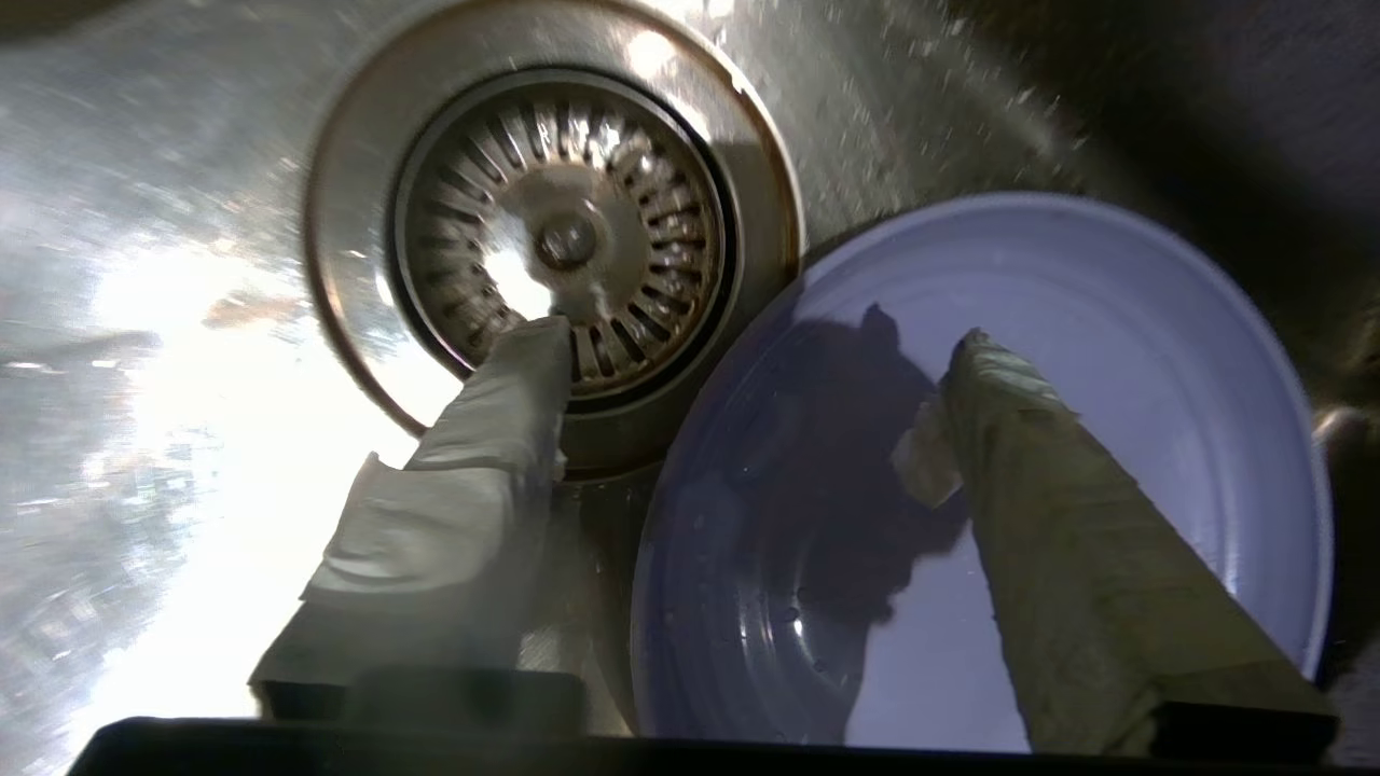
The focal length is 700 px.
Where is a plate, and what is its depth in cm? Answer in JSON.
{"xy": [816, 639], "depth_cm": 19.1}
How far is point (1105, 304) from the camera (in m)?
0.205
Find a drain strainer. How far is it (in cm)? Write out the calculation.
Location: (557, 217)
Endpoints: (398, 191), (729, 270)
Span in the image = √((729 - 398)² + (270 - 191)²) = 340 px
Actual span ≈ 8.4 cm
Distance = focal length · actual span / span in the image = 700 · 8.4 / 340 = 17.3 cm
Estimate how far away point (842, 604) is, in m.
0.193
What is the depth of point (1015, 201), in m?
0.186
